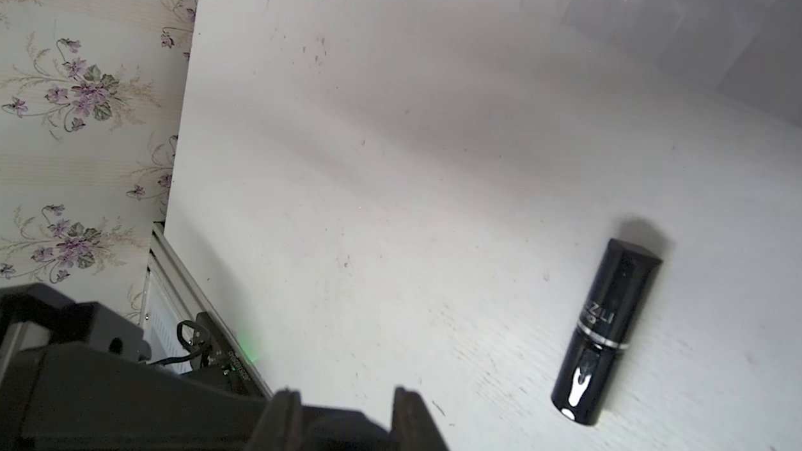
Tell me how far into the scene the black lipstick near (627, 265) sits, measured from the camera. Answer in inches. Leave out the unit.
6.9
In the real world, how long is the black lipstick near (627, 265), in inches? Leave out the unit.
3.1
